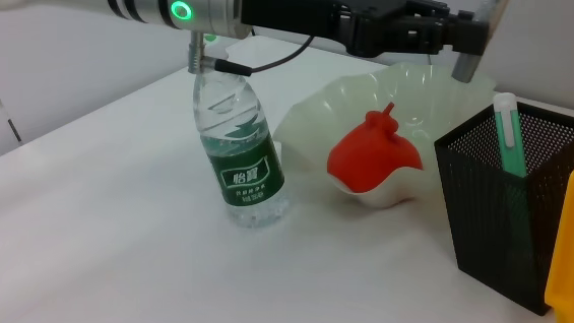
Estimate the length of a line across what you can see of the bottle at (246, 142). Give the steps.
Real size ≈ 5.5 cm
Edge pixels: (208, 155), (269, 135)
Size in pixels = √((269 - 208)² + (155 - 135)²) = 64 px
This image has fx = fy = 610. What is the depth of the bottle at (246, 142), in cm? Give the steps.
Distance = focal length × real size / size in pixels = 610 × 5.5 / 64 = 52.4 cm
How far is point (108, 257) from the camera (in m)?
0.579
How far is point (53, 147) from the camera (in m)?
0.841
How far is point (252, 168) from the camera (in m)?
0.531
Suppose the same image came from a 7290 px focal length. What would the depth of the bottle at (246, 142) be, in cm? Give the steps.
Distance = focal length × real size / size in pixels = 7290 × 5.5 / 64 = 626.5 cm
